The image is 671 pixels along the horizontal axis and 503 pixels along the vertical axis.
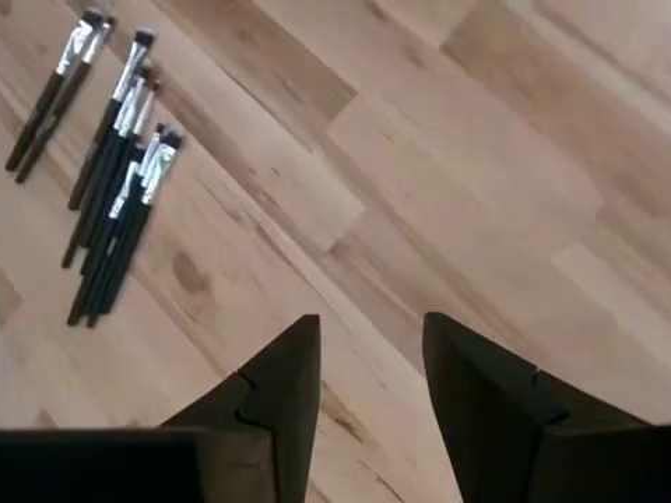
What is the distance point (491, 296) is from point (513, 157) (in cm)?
7.3

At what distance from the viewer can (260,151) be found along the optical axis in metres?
0.278

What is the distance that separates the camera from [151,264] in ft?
0.988

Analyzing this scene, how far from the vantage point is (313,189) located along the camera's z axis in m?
0.266

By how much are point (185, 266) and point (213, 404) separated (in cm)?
24.4

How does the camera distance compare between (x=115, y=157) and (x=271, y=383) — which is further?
(x=115, y=157)

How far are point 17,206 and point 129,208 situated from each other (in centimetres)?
11.3

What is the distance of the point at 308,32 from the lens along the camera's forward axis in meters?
0.271

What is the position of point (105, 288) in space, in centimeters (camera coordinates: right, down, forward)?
(-15.7, 2.5, 30.8)

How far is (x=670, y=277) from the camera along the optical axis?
0.683ft

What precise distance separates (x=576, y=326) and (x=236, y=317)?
0.618 feet

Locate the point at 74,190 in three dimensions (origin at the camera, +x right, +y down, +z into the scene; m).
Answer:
(-0.185, -0.043, 0.320)

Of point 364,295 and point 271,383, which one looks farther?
point 364,295

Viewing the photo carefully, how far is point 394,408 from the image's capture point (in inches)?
9.70

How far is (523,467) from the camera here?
0.061m

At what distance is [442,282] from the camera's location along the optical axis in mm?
241

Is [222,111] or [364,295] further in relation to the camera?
[222,111]
